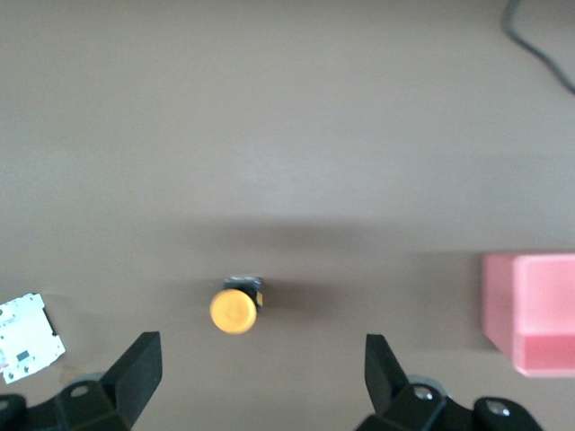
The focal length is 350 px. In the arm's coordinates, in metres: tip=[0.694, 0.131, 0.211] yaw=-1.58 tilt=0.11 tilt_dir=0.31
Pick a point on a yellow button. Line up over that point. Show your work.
Yellow button: at (232, 309)
Spot straight below the gripper: (284, 268)
Error right in the image ≈ -0.044 m
Error up in the image ≈ -0.023 m
Image right, in the arm's axes = (cos(yaw), sin(yaw)) = (cos(-1.58), sin(-1.58)) = (-0.009, -1.000)
Image up, in the arm's axes = (-sin(yaw), cos(yaw)) = (1.000, -0.009)
Move = error right × image right + error up × image up = -0.044 × (-0.009, -1.000) + (-0.023) × (1.000, -0.009) = (-0.023, 0.044) m
Goal = tip + move = (0.694, 0.131) + (-0.023, 0.044) = (0.671, 0.175) m
Distance to move = √((-0.023)² + 0.044²) = 0.050 m
Already lined up (within 0.02 m)? 0.050 ≥ 0.02, so no
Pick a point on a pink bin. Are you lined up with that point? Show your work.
Pink bin: at (537, 310)
Spot straight below the gripper: (284, 268)
Error right in the image ≈ 0.274 m
Error up in the image ≈ -0.048 m
Image right, in the arm's axes = (cos(yaw), sin(yaw)) = (cos(-1.58), sin(-1.58)) = (-0.009, -1.000)
Image up, in the arm's axes = (-sin(yaw), cos(yaw)) = (1.000, -0.009)
Move = error right × image right + error up × image up = 0.274 × (-0.009, -1.000) + (-0.048) × (1.000, -0.009) = (-0.050, -0.274) m
Goal = tip + move = (0.694, 0.131) + (-0.050, -0.274) = (0.644, -0.143) m
Distance to move = √((-0.050)² + (-0.274)²) = 0.279 m
Lined up (within 0.02 m)? 0.279 ≥ 0.02, so no
